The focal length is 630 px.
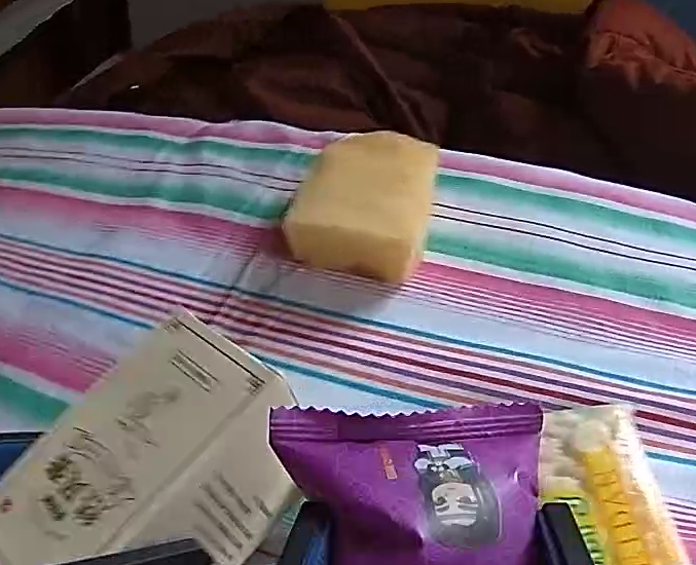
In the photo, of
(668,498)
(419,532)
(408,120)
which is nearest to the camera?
(419,532)

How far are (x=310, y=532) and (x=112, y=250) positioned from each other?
22.6 cm

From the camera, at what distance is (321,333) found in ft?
0.799

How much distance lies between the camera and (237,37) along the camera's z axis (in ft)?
1.855

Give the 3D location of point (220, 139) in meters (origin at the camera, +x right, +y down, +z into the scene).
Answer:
(-0.072, -0.080, 0.344)

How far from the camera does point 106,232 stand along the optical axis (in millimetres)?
302

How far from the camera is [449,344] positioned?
23.1 centimetres

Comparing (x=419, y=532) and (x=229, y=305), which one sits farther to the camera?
(x=229, y=305)

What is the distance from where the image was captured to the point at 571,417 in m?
0.186

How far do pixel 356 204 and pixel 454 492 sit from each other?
0.521 feet

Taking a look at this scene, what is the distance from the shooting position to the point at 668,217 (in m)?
0.265

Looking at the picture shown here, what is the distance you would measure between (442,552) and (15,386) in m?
0.213

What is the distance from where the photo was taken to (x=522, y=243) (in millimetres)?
262

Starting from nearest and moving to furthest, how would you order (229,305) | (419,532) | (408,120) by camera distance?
(419,532) → (229,305) → (408,120)

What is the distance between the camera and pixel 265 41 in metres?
0.564

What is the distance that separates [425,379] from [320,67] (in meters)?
0.390

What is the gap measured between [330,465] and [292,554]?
19mm

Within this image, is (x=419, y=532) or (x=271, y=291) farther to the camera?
(x=271, y=291)

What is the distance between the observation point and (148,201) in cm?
31.4

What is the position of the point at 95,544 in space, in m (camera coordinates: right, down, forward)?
(-0.064, 0.062, 0.137)

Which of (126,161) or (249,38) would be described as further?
(249,38)

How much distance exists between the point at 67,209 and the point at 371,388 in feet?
0.687

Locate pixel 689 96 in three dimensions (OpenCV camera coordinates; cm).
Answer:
(19.7, -11.6, 32.3)
